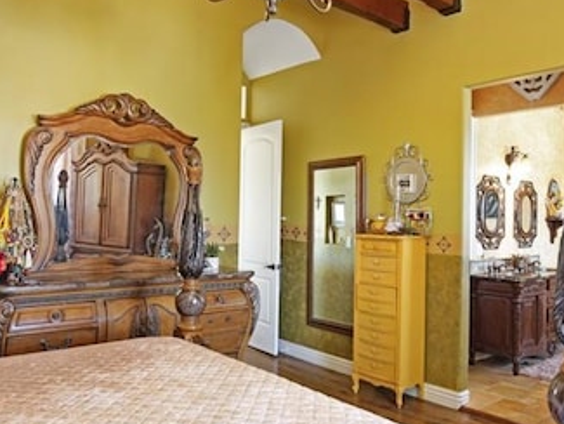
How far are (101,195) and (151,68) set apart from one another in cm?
101

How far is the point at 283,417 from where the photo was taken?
56.5 inches

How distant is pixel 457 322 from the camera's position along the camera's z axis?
12.4 feet

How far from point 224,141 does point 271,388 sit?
2814 mm

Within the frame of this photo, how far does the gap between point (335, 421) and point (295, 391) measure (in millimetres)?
266

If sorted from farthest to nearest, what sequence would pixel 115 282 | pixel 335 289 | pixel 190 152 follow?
1. pixel 335 289
2. pixel 190 152
3. pixel 115 282

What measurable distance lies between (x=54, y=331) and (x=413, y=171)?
2751 millimetres

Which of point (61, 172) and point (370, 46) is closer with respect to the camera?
point (61, 172)

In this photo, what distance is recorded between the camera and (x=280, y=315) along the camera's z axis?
17.4ft

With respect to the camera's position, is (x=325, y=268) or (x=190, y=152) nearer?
(x=190, y=152)

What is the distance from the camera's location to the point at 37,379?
5.68 ft

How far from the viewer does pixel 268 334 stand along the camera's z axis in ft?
17.0

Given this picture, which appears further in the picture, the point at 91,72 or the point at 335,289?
the point at 335,289

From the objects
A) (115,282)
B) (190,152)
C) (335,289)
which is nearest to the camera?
(115,282)

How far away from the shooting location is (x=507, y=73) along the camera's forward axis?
11.5ft

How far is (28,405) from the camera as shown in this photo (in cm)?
150

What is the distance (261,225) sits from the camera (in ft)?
17.2

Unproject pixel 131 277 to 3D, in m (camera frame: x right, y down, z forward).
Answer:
(-1.05, 0.45, 3.66)

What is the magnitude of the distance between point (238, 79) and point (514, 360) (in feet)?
11.2

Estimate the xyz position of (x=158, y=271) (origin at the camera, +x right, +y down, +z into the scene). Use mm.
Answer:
(-886, 429, 3778)

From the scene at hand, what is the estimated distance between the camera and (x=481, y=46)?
3.65 metres

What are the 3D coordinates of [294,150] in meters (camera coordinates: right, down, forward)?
(0.12, -0.62, 5.23)

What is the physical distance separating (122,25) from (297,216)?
2.38 meters
